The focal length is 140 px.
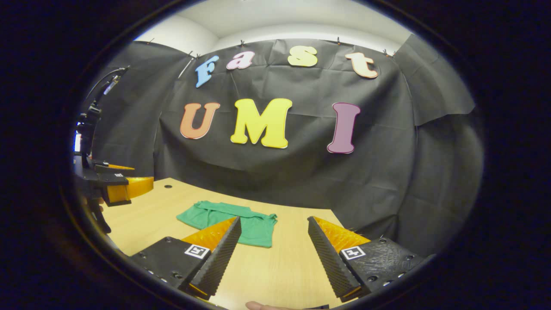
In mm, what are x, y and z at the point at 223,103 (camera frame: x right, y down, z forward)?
(-356, -413, 800)

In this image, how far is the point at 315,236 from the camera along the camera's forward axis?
11.2 cm

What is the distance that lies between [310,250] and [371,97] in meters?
0.895

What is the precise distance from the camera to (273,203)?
78.2 centimetres

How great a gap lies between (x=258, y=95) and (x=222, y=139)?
1.218ft

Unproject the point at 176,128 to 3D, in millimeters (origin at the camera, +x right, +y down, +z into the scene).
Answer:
(-757, -256, 816)

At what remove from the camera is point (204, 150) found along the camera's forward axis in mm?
803

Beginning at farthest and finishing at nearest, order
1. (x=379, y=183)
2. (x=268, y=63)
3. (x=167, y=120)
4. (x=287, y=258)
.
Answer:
1. (x=167, y=120)
2. (x=268, y=63)
3. (x=379, y=183)
4. (x=287, y=258)

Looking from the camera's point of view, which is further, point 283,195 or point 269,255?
point 283,195

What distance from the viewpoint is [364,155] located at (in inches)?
24.49

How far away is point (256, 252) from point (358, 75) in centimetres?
110.9

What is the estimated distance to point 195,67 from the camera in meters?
0.823

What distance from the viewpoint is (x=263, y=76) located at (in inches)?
28.69

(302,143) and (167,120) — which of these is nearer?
(302,143)

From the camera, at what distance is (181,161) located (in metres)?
0.840

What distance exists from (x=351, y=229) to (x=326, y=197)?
28.3 cm

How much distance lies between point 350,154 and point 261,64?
85.6 cm

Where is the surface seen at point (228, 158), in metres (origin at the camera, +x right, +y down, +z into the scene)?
(-0.286, -0.001, 0.786)

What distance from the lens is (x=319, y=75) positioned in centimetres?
65.7

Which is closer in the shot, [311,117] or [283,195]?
[311,117]

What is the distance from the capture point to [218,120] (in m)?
0.802

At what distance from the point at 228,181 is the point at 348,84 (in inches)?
38.84

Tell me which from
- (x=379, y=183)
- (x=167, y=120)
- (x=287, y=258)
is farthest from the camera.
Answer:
(x=167, y=120)
